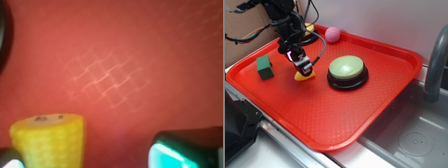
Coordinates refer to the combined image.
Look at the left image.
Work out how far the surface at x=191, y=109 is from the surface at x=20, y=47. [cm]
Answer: 10.0 cm.
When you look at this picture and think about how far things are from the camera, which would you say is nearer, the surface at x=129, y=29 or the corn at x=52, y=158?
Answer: The corn at x=52, y=158.
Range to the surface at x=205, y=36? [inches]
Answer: 4.1 in.
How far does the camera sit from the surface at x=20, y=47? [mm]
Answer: 86 mm.
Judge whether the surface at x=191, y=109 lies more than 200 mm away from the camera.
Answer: No.
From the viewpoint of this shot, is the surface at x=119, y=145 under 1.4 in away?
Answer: No.
